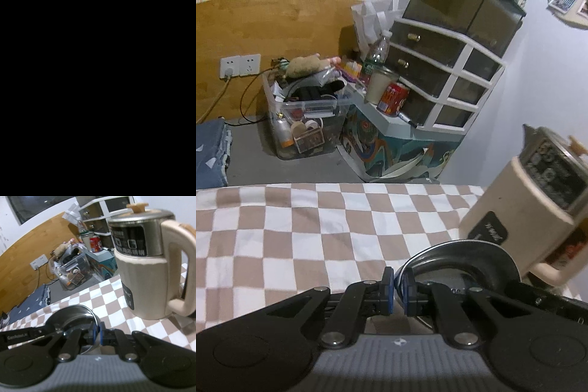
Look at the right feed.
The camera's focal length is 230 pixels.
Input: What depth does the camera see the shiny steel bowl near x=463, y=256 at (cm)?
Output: approx. 18.9 centimetres
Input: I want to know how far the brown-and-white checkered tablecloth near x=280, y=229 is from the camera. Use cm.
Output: approx. 25.1 centimetres
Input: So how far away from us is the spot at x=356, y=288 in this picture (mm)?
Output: approx. 93 millimetres
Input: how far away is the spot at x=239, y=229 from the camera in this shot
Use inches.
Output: approx. 9.0 inches
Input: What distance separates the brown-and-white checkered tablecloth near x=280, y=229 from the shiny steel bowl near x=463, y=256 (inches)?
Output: approx. 8.4 inches
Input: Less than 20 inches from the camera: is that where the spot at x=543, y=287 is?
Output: yes
